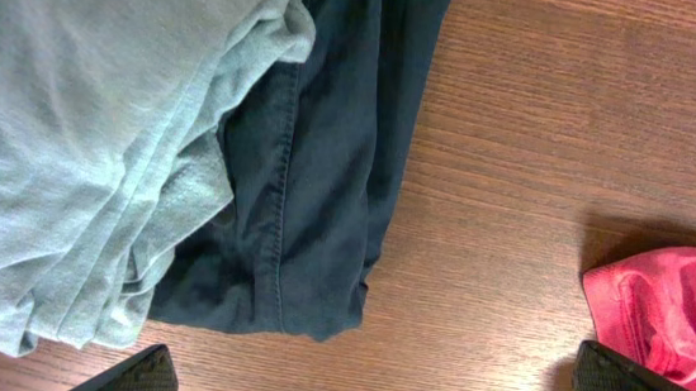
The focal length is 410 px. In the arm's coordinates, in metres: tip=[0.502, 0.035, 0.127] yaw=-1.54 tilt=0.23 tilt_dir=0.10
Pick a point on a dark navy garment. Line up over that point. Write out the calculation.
Dark navy garment: at (313, 181)
Spot straight below the gripper: (380, 237)
Offset right in the picture ≈ -0.029 m
Offset up in the picture ≈ 0.031 m
Picture right, in the arm's axes = (cos(yaw), sin(yaw)) = (cos(-1.54), sin(-1.54)) = (0.031, -1.000)
Picture up, in the arm's axes = (-sin(yaw), cos(yaw)) = (1.000, 0.031)
Move = offset right × picture right + offset up × picture up = -0.029 × (0.031, -1.000) + 0.031 × (1.000, 0.031) = (0.030, 0.030) m
New position = tip + move = (0.502, 0.035) + (0.030, 0.030) = (0.532, 0.065) m
Length of the move = √(0.030² + 0.030²) = 0.042 m
Lined up before the move (within 0.02 m)? 0.042 ≥ 0.02, so no
